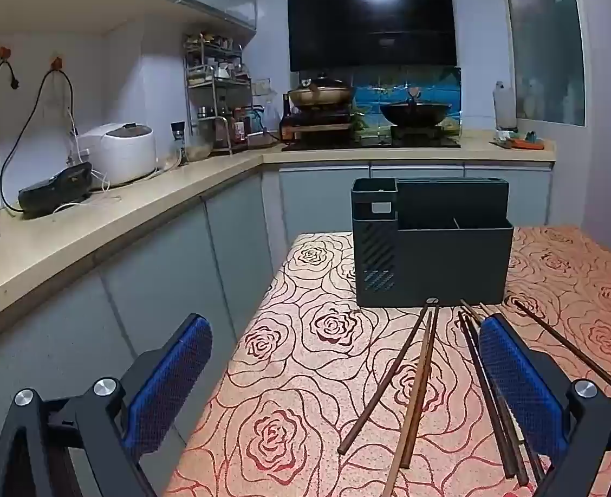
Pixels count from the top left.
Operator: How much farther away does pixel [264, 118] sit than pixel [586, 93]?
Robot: 105.7 cm.
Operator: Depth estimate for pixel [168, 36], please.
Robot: 116.5 cm.
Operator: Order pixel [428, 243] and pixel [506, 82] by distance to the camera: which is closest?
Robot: Pixel [428, 243].
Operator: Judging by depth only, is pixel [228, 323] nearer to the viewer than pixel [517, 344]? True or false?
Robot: False.
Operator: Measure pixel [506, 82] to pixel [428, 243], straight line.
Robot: 160.1 cm.
